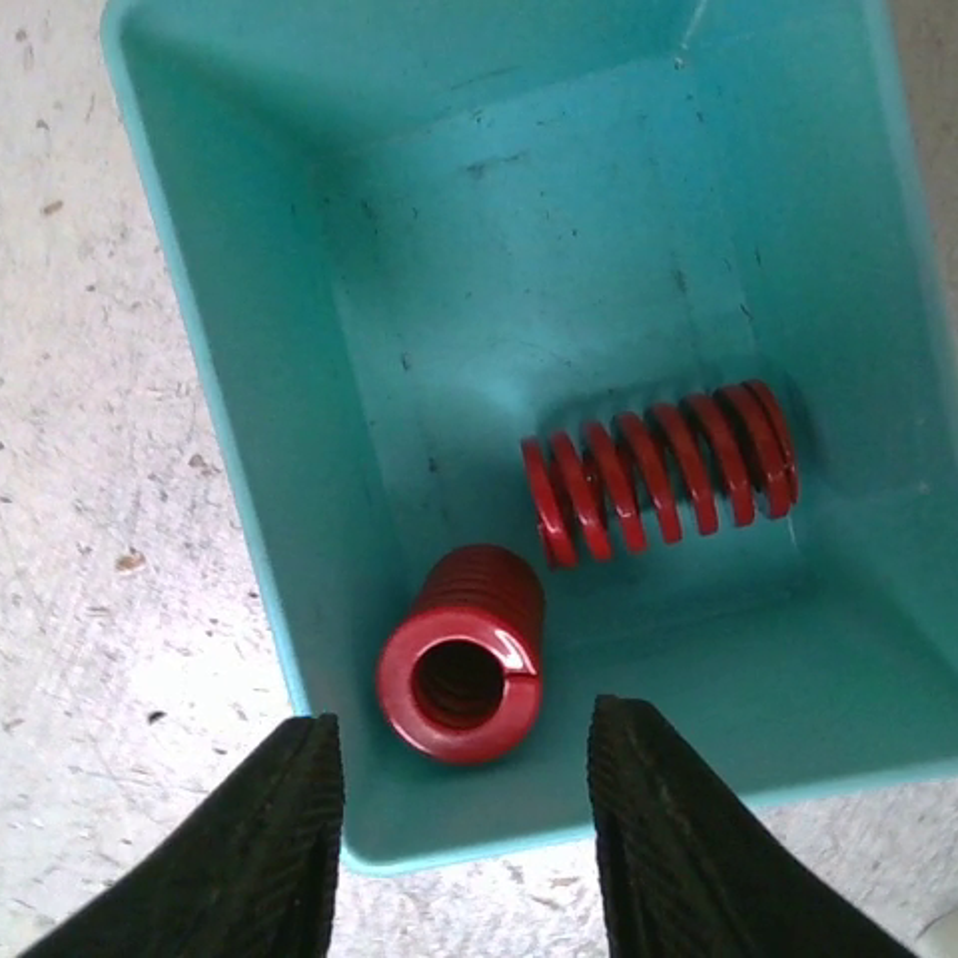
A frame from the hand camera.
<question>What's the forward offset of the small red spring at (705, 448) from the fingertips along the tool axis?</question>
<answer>About 7.4cm.</answer>
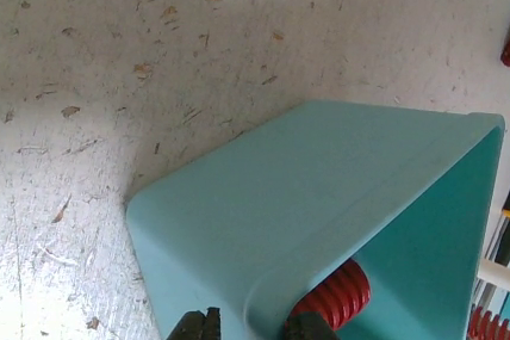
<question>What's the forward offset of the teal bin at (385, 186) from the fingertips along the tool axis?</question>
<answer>About 3.8cm.</answer>
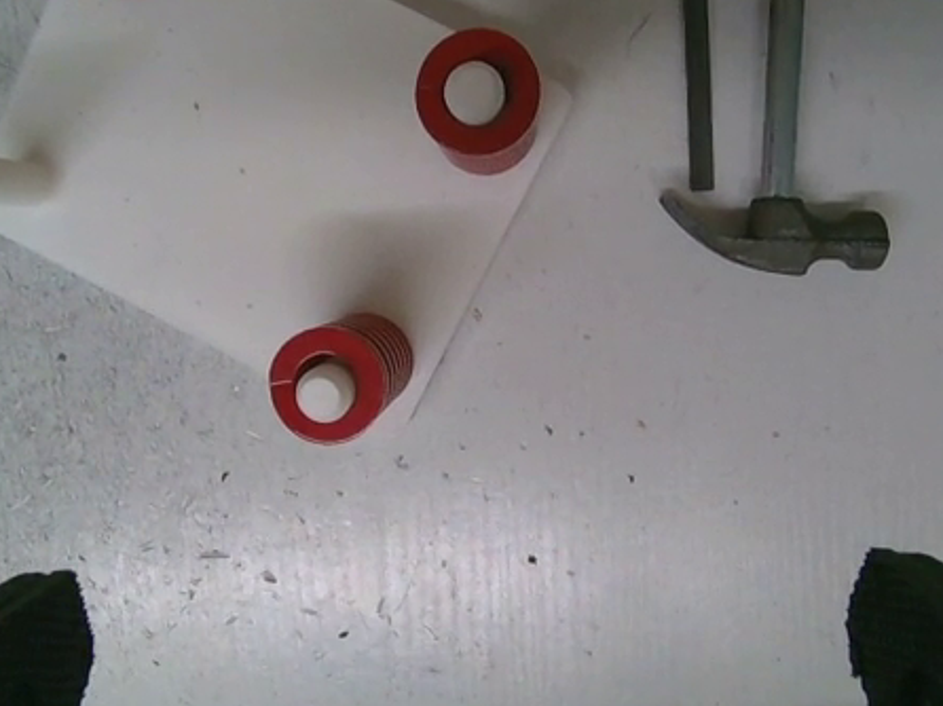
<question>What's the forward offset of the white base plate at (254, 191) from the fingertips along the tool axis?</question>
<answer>About 17.2cm.</answer>
